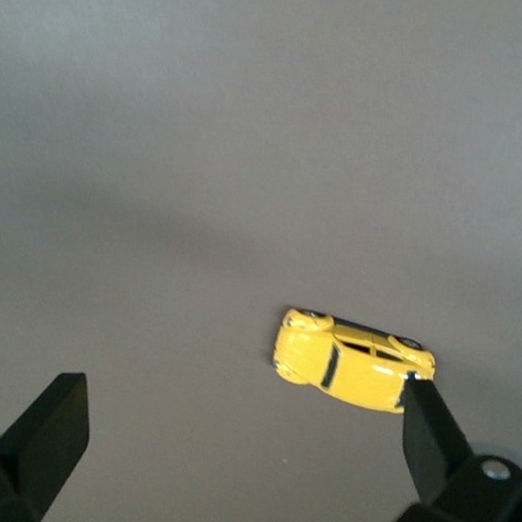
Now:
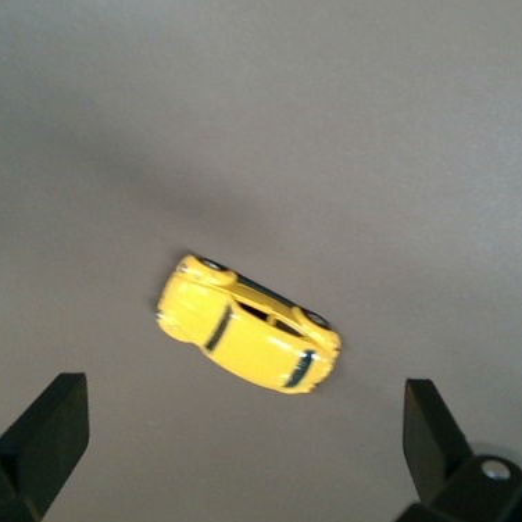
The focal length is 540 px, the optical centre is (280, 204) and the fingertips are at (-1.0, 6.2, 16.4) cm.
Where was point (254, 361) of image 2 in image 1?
[366, 390]
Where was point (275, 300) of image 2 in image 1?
[371, 333]
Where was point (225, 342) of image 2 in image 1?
[338, 377]
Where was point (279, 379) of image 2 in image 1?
[390, 402]
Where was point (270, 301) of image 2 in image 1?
[367, 336]
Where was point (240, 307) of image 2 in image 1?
[344, 345]
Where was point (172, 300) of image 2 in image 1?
[285, 350]
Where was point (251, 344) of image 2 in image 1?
[360, 375]
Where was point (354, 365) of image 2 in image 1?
[452, 378]
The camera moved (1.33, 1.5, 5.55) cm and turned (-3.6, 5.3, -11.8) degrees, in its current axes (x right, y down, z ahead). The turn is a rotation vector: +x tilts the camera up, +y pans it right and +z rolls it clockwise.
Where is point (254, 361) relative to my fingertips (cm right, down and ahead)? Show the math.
In image 1: (366, 390)
Lens distortion: small
Corrected for the turn = (366, 390) rotated by (3.6, -5.3, 11.8) degrees = (279, 360)
Parallax in x = 279 - 254 = 25 px
Pixels from centre = 279 - 280 = -1 px
Depth = (focal length * move right - pixels from centre * move ahead) / parallax = (540 * 1.33 - (-1) * 5.55) / 25 = (718.2 - (-5.55)) / 25 = 723.75 / 25 = 28.9 cm
Right of the camera = (x - centre x) * depth / focal length = (254 - 280) * 28.9 / 540 = -1.4 cm
Down from the camera = (y - centre y) * depth / focal length = (361 - 204) * 28.9 / 540 = 8.4 cm
Offset = (right, down, depth) - fingertips = (-1.4, 8.4, 28.9) - (-1.0, 6.2, 16.4) = (-0.4, 2.2, 12.5) cm
Between the fingers? no
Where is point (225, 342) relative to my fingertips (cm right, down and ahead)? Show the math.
In image 1: (338, 377)
Lens distortion: small
Corrected for the turn = (338, 377) rotated by (3.6, -5.3, 11.8) degrees = (255, 343)
Parallax in x = 255 - 225 = 30 px
Pixels from centre = 255 - 280 = -25 px
Depth = (focal length * move right - pixels from centre * move ahead) / parallax = (540 * 1.33 - (-25) * 5.55) / 30 = (718.2 - (-138.75)) / 30 = 856.95 / 30 = 28.6 cm
Right of the camera = (x - centre x) * depth / focal length = (225 - 280) * 28.6 / 540 = -2.9 cm
Down from the camera = (y - centre y) * depth / focal length = (342 - 204) * 28.6 / 540 = 7.3 cm
Offset = (right, down, depth) - fingertips = (-2.9, 7.3, 28.6) - (-1.0, 6.2, 16.4) = (-1.9, 1.1, 12.2) cm
Between the fingers? no
